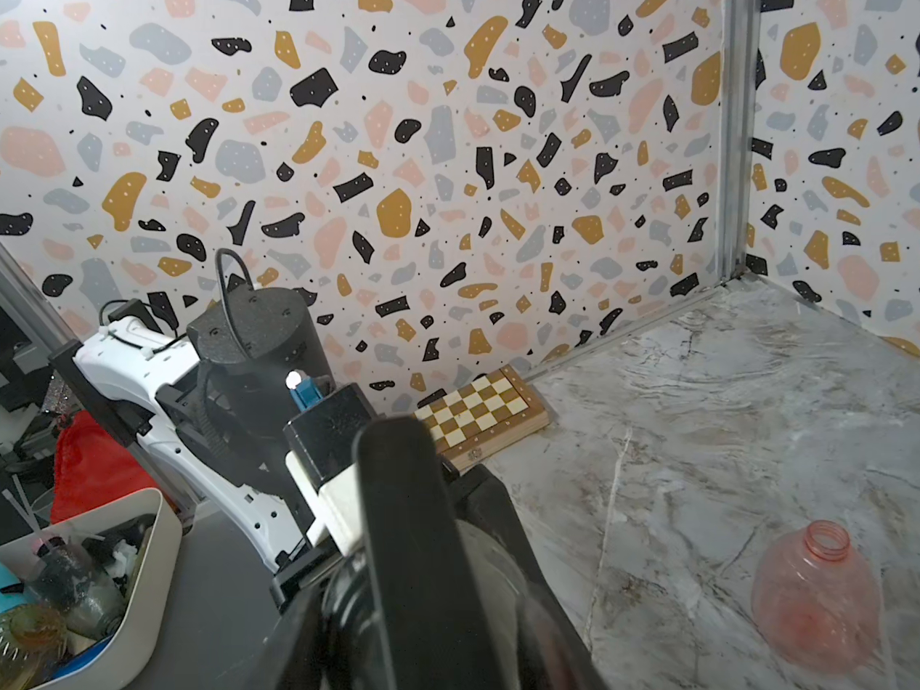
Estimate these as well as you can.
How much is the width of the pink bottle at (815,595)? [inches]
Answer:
4.0 inches
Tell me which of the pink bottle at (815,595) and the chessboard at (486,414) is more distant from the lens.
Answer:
the chessboard
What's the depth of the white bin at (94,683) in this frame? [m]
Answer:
0.571 meters
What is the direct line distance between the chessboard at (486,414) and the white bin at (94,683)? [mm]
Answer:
575 millimeters
